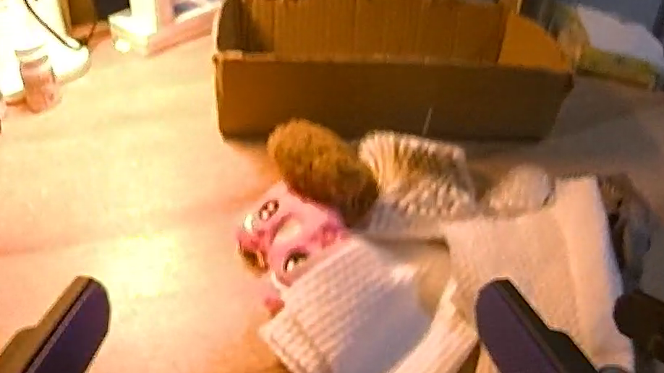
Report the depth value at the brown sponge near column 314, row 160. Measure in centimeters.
Roughly 21.4 centimeters.
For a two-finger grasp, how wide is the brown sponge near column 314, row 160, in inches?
It measures about 1.4 inches.
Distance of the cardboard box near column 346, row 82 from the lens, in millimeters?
I'd estimate 271 millimeters.
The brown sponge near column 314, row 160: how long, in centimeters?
Somewhere around 6.3 centimeters.
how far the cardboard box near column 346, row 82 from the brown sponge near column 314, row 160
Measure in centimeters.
roughly 7.8 centimeters
